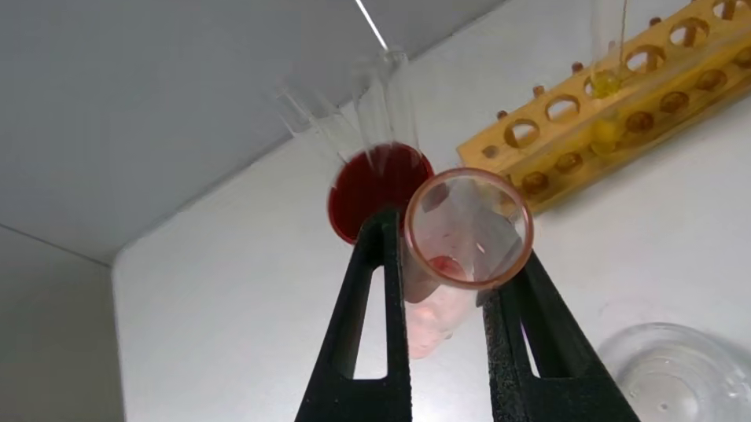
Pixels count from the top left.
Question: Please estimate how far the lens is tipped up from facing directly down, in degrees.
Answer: 36 degrees

